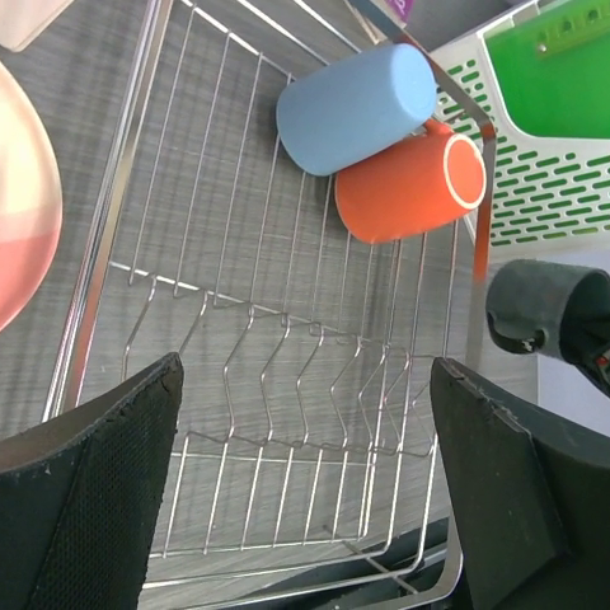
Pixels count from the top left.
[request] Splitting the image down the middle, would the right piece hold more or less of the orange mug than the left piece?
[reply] more
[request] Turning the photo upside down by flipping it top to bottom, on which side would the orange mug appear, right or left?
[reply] right
